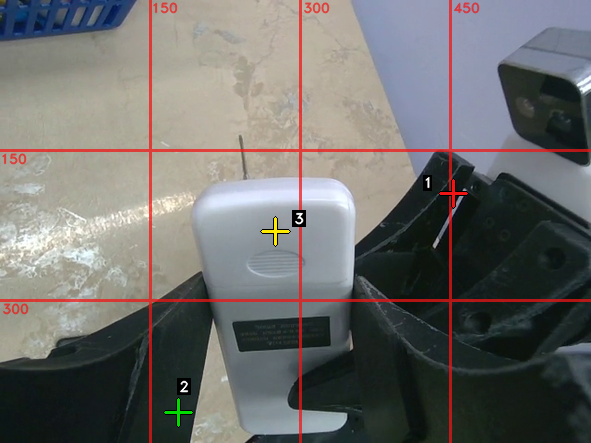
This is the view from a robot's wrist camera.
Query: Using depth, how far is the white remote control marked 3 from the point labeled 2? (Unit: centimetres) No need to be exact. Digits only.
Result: 6
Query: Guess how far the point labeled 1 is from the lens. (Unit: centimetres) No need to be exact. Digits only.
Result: 17
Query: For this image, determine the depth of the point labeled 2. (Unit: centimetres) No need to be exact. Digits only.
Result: 10
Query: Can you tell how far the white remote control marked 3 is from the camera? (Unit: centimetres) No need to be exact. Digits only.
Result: 11
